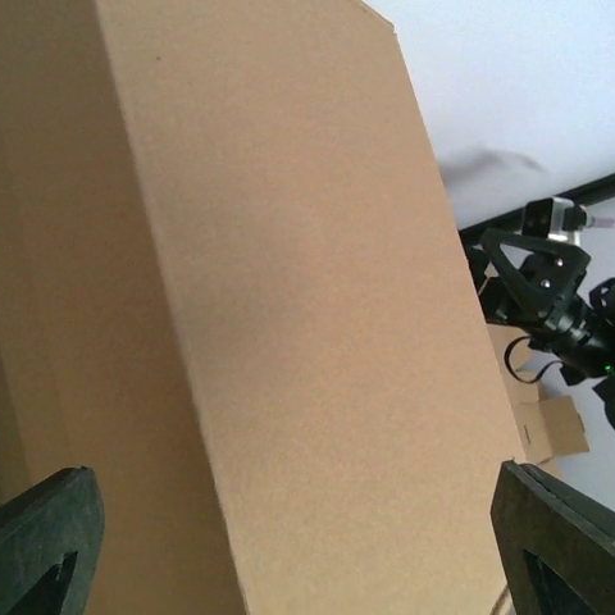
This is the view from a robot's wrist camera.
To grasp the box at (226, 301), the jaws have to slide left.
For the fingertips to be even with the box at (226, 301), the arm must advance 1.5 in.
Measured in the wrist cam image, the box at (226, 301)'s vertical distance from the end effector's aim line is 0.9 in up.
